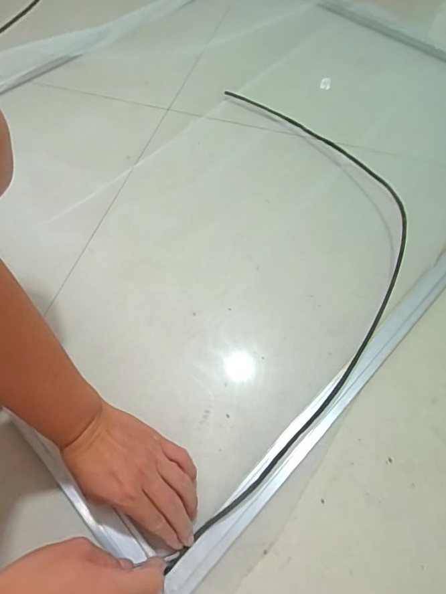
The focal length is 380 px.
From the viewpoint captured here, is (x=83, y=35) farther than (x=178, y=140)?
Yes

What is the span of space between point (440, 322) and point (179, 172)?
17.19 inches

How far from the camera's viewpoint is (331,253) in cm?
52.0

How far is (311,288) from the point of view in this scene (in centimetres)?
49.6

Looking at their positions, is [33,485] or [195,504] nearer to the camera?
[195,504]

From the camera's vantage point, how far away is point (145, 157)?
0.612m

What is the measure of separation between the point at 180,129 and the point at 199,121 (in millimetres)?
39

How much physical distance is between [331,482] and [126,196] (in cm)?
47.0

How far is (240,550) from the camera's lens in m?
0.358

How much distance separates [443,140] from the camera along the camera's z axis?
58.7cm

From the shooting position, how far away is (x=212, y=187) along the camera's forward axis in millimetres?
590

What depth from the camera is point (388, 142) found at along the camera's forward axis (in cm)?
64.1

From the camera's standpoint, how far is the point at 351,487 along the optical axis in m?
0.389

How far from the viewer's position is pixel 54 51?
2.402 feet

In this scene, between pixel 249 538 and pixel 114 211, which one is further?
pixel 114 211

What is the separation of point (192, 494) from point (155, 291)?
24.8 centimetres

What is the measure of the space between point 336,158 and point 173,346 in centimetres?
38.7

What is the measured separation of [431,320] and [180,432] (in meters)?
0.341

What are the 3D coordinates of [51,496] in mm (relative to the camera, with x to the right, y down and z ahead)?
(-174, 203, 382)

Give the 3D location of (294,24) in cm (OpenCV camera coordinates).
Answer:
(14.7, -56.2, 77.3)

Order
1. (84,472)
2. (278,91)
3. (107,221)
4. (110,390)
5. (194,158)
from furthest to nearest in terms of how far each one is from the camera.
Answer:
1. (278,91)
2. (194,158)
3. (107,221)
4. (110,390)
5. (84,472)

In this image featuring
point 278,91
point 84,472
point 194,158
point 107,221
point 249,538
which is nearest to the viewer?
point 84,472

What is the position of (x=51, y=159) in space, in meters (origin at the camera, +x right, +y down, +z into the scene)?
(-0.286, -0.230, 0.628)
